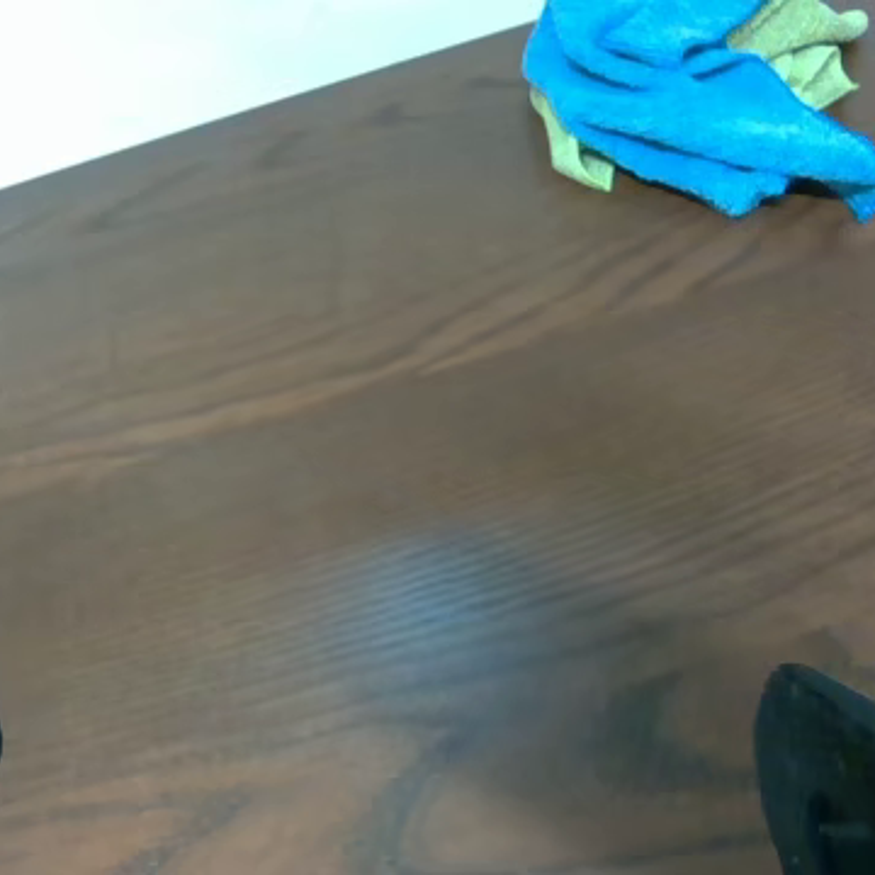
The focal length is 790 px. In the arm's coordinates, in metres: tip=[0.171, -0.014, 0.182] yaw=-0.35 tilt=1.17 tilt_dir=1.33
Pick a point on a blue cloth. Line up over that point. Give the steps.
Blue cloth: at (676, 105)
Where the gripper would land: below the picture
Gap right in the picture: about 0.135 m
Gap up in the picture: about 0.383 m
Picture right, in the arm's axes = (cos(yaw), sin(yaw)) = (cos(-0.35), sin(-0.35)) = (0.939, -0.343)
Picture up, in the arm's axes = (-sin(yaw), cos(yaw)) = (0.343, 0.939)
Move = gap right * picture right + gap up * picture up = 0.135 * (0.939, -0.343) + 0.383 * (0.343, 0.939) = (0.258, 0.313) m
Target = tip + move = (0.171, -0.014) + (0.258, 0.313) = (0.429, 0.299) m
Length of the move = sqrt(0.258^2 + 0.313^2) = 0.406 m
Lined up already (within 0.02 m)? 0.406 >= 0.02, so no
